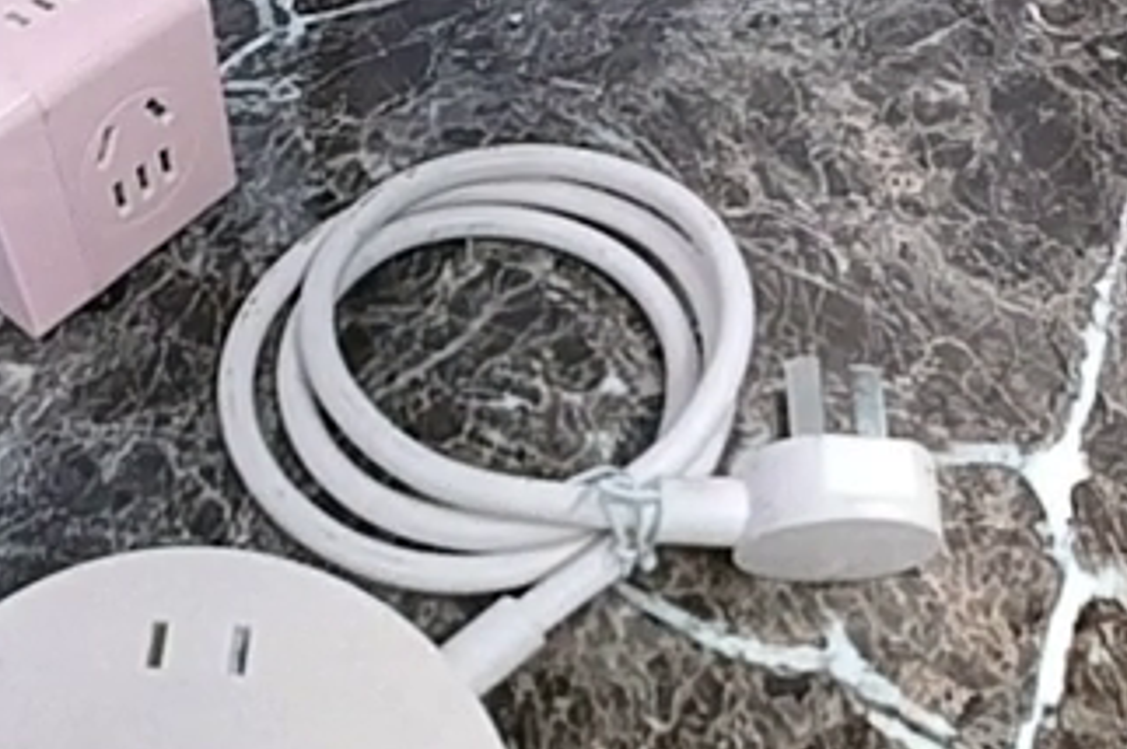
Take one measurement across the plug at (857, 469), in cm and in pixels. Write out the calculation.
Real span ≈ 3.2 cm
Edge pixels: (736, 469), (932, 469)
Span in the image = 932 - 736 = 196 px
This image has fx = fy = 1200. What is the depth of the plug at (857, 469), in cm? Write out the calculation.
Distance = focal length × real span / span in the image = 1200 × 3.2 / 196 = 19.6 cm
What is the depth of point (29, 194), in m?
0.21
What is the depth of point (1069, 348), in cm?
24.5
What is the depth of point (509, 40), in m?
0.30
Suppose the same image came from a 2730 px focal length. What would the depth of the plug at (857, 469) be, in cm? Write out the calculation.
Distance = focal length × real span / span in the image = 2730 × 3.2 / 196 = 44.6 cm
